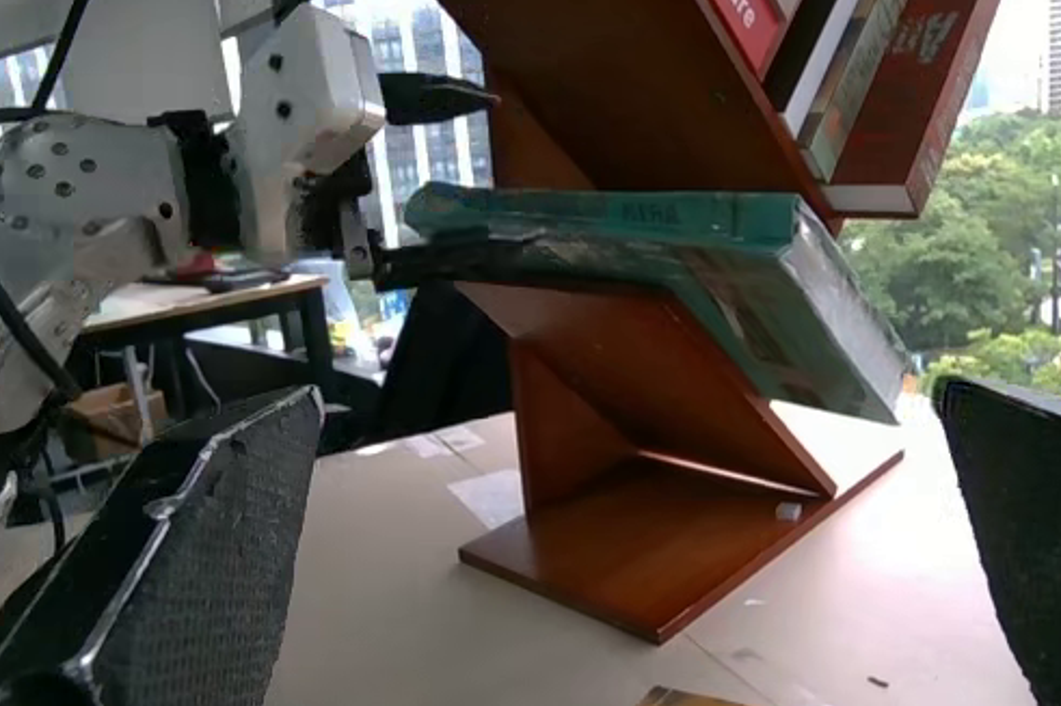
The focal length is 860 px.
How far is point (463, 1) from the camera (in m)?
0.429
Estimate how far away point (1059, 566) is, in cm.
7.6
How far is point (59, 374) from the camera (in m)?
0.308
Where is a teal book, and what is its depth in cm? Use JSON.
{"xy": [645, 260], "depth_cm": 37.2}
